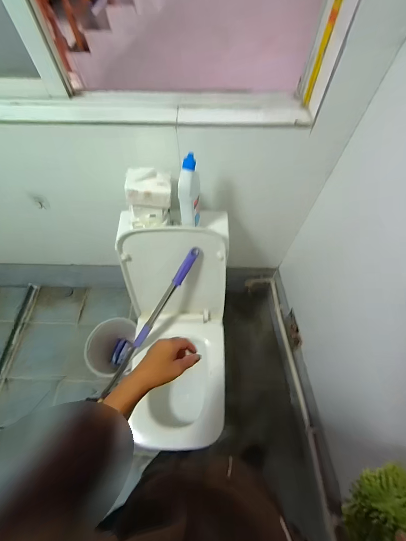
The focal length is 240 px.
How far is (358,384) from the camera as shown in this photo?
735mm

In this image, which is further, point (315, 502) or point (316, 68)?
point (315, 502)

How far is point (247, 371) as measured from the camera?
1334mm

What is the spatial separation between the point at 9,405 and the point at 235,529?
1.431 metres

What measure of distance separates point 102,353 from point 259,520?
109.0cm

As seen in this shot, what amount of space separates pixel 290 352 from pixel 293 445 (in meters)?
0.438

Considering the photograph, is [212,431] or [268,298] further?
[268,298]

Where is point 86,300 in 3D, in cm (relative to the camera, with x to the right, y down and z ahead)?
(-71.9, 18.5, 148.0)

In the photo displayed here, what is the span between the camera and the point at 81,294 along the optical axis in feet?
4.876

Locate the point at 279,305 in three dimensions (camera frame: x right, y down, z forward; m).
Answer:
(0.397, 0.183, 1.247)

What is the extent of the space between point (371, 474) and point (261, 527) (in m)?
0.293

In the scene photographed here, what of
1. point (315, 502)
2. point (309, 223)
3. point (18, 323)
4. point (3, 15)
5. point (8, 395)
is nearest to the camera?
point (3, 15)

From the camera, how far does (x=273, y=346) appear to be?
1.356 m

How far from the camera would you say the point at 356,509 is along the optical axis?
395mm

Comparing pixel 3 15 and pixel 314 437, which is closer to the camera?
pixel 3 15

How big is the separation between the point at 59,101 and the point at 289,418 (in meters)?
1.552

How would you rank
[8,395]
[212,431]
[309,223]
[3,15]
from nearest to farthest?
[3,15], [212,431], [309,223], [8,395]

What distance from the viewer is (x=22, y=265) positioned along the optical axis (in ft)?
4.852

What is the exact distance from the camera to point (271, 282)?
1.299 meters

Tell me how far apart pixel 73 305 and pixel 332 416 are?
1407 mm

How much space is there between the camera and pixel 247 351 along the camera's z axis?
136.2cm

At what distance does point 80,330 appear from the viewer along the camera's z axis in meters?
1.411

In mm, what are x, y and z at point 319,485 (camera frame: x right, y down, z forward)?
(440, 811, 907)
